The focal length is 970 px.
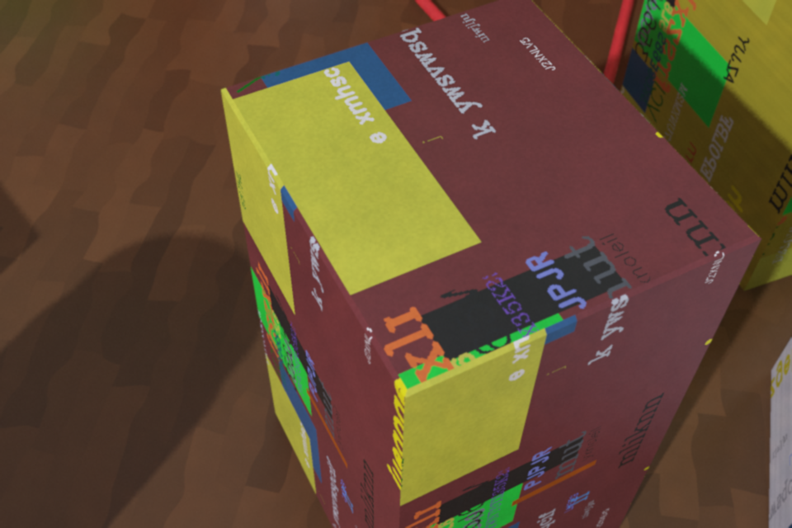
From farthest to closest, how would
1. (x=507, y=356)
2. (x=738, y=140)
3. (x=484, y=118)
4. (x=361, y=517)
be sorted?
(x=738, y=140) > (x=361, y=517) > (x=484, y=118) > (x=507, y=356)

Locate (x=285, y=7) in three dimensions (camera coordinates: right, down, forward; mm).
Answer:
(-47, -109, 412)

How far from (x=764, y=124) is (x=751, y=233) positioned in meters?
0.133

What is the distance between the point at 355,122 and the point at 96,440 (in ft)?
0.498

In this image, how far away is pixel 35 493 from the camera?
0.275 meters

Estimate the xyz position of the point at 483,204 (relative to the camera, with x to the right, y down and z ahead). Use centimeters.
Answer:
(1.5, -1.1, 17.1)

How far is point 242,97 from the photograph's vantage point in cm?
18.7

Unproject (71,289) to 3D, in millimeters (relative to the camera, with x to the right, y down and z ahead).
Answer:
(-107, 9, 319)

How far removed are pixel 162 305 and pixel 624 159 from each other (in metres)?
0.184

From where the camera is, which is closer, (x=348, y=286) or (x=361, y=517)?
(x=348, y=286)

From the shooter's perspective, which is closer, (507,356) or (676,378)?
(507,356)

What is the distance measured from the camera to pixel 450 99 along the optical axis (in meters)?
0.188

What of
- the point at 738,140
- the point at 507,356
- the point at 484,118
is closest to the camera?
the point at 507,356

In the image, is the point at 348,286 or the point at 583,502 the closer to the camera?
the point at 348,286

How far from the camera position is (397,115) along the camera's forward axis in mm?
185

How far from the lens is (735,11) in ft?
0.934

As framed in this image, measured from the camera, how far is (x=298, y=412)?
250 mm

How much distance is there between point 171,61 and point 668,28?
194 mm

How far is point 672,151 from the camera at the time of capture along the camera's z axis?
0.591 ft

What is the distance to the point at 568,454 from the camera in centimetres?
20.3

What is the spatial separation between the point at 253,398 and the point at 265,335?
4.8 cm

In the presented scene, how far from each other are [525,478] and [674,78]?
176mm

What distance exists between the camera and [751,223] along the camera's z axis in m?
0.307
